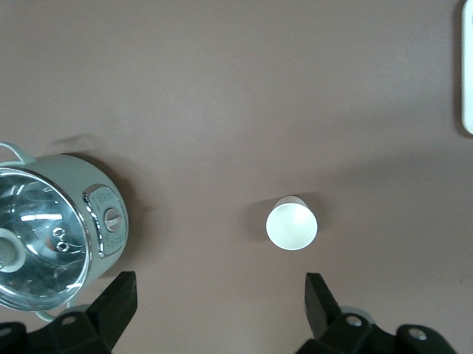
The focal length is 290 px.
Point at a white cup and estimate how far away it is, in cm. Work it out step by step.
Pixel: (291, 224)
Endpoints: (273, 207), (309, 243)
Span in the image = sqrt((309 - 273)^2 + (243 - 207)^2) = 51 px
Actual span: about 7.9 cm
Distance from the camera = focal length * actual span / span in the image = 290 * 7.9 / 51 = 44.9 cm
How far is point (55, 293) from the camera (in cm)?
47.4
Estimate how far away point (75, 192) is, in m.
0.434
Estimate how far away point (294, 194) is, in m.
0.516
